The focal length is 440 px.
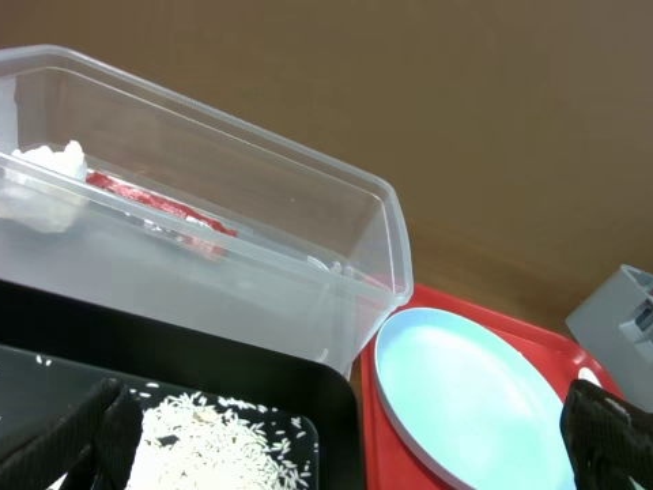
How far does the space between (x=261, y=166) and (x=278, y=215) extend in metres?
0.051

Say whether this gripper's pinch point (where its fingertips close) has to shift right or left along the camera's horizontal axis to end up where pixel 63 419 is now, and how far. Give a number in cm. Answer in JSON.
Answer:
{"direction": "left", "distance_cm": 4.8}

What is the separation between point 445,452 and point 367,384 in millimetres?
73

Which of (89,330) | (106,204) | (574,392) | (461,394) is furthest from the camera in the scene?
(461,394)

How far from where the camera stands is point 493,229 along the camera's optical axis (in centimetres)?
65.6

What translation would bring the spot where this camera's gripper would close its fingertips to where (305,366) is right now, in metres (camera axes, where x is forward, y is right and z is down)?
(0.183, -0.018, 0.042)

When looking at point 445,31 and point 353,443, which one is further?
point 445,31

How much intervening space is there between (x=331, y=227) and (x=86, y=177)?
0.219 metres

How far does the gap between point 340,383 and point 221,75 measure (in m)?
0.422

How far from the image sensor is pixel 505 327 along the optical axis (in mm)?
473

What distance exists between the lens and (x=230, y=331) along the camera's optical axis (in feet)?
0.927

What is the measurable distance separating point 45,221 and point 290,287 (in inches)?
5.44

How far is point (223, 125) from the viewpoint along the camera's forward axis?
15.31 inches

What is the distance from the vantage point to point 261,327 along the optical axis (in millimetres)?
280

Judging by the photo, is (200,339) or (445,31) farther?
(445,31)

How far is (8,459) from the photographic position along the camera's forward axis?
0.064 meters

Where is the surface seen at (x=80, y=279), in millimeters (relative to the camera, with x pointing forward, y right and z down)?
(269, -145, 21)

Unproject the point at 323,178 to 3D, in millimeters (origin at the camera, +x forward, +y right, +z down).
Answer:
(406, -2, -60)

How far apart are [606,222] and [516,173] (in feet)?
0.578

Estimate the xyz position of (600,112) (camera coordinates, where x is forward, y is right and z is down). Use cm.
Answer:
(55.7, 36.1, -17.5)

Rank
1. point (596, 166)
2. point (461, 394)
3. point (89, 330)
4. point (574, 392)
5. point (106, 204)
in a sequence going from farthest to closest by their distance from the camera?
1. point (596, 166)
2. point (461, 394)
3. point (89, 330)
4. point (106, 204)
5. point (574, 392)

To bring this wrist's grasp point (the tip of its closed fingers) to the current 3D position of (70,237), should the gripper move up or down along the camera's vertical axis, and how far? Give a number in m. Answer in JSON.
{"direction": "up", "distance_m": 0.038}

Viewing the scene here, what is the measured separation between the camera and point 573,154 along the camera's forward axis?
0.589 m

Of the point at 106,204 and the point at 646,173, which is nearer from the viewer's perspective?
the point at 106,204

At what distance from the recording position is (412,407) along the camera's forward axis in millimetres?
334

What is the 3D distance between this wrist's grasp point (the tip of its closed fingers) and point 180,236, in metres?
0.176

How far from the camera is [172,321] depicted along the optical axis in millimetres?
280
